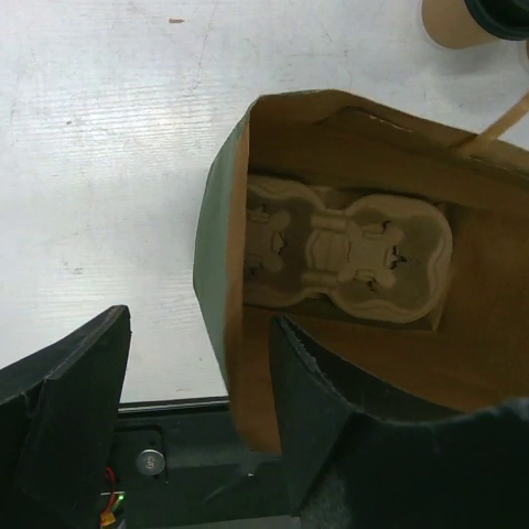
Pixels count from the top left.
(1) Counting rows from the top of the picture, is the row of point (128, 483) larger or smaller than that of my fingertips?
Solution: Larger
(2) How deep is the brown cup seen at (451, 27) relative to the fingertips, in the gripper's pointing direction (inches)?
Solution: 10.6 in
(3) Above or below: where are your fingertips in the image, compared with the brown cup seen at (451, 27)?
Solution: Below
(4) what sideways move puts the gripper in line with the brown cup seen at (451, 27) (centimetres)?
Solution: Right 18.2 cm
